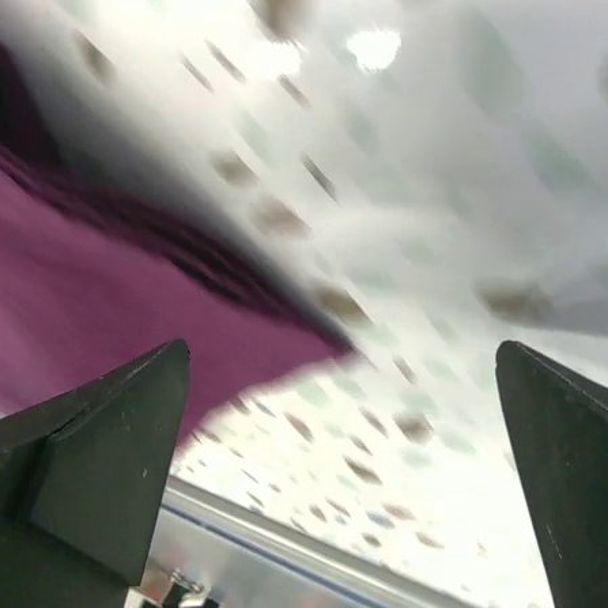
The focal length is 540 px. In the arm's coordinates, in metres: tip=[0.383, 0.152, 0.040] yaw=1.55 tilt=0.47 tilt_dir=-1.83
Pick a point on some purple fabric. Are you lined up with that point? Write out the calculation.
Purple fabric: at (23, 295)
Spot straight below the gripper: (386, 283)
Offset right in the image ≈ -0.143 m
Offset up in the image ≈ -0.035 m
Image right, in the arm's axes = (cos(yaw), sin(yaw)) = (cos(1.55), sin(1.55)) = (0.021, 1.000)
Image up, in the arm's axes = (-sin(yaw), cos(yaw)) = (-1.000, 0.021)
Move = offset right × image right + offset up × image up = -0.143 × (0.021, 1.000) + (-0.035) × (-1.000, 0.021) = (0.032, -0.144) m
Goal = tip + move = (0.383, 0.152) + (0.032, -0.144) = (0.415, 0.008) m
Length of the move = √(0.032² + (-0.144)²) = 0.148 m
Lined up (within 0.02 m)? 0.148 ≥ 0.02, so no
